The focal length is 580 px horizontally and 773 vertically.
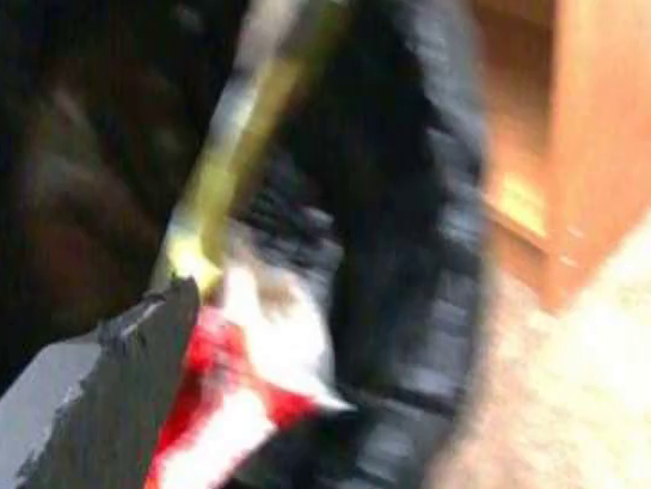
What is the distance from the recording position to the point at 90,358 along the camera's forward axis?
0.089 m

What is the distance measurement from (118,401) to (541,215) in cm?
54.0

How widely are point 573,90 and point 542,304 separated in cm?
19.2

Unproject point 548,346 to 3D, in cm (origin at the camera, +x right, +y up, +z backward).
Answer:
(22.3, -7.6, -55.4)

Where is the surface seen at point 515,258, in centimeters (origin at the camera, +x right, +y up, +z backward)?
(20.4, -1.2, -60.4)

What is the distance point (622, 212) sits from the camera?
0.585m

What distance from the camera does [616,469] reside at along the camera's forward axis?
453mm

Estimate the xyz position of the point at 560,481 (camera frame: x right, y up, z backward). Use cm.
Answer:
(19.7, -14.9, -45.8)

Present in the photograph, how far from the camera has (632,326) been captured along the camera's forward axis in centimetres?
54.5

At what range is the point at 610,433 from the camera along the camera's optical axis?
476mm

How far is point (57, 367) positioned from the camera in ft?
0.294

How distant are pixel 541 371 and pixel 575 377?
0.031m

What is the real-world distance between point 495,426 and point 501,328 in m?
0.096

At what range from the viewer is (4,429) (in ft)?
0.262

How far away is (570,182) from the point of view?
0.494 m

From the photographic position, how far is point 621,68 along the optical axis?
0.489m
